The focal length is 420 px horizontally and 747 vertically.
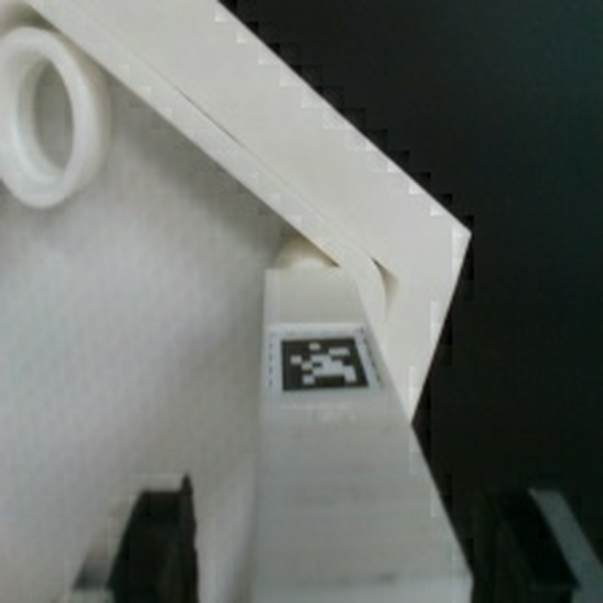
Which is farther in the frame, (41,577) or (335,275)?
(41,577)

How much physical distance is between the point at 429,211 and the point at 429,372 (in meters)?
0.055

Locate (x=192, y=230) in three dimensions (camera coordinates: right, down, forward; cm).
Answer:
(-4.8, -1.6, 17.9)

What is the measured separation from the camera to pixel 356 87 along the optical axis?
0.176 metres

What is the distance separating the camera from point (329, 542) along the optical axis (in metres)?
0.069

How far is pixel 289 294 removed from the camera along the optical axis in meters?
0.143

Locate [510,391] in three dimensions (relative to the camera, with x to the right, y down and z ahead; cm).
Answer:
(9.6, 2.5, 20.0)

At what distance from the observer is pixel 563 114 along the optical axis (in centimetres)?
18.3

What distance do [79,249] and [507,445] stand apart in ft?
0.652

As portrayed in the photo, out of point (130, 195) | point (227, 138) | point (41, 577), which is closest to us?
point (227, 138)

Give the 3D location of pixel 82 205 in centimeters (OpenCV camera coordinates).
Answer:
(-9.1, -2.1, 17.4)

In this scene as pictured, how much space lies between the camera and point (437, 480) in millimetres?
205

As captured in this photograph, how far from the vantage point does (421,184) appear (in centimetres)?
18.4

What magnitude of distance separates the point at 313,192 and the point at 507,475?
0.129m

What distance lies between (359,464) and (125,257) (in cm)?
13.2

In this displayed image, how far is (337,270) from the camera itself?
0.523 ft

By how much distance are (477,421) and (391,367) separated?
2.47 inches

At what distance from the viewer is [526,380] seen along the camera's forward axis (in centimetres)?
20.0

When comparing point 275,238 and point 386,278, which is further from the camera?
point 275,238

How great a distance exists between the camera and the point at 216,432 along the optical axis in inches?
7.62

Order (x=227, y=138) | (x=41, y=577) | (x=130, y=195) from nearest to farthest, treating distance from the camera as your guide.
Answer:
1. (x=227, y=138)
2. (x=130, y=195)
3. (x=41, y=577)
